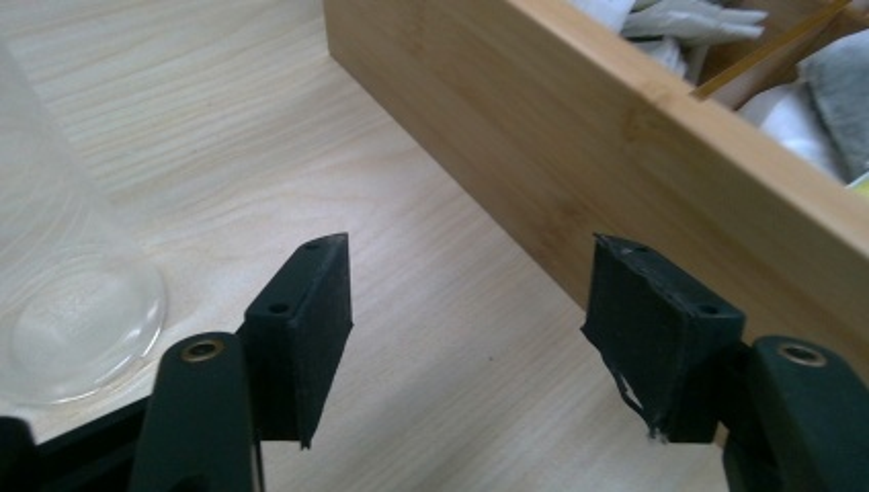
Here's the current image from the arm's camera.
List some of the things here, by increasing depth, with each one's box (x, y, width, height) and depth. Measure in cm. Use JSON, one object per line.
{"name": "wooden box", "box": [324, 0, 545, 377], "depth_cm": 11.9}
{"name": "white plastic packet", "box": [621, 0, 146, 47], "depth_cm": 12.0}
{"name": "white plastic packet", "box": [631, 37, 58, 41], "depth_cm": 12.8}
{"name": "clear plastic cup", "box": [0, 41, 166, 363], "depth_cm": 13.6}

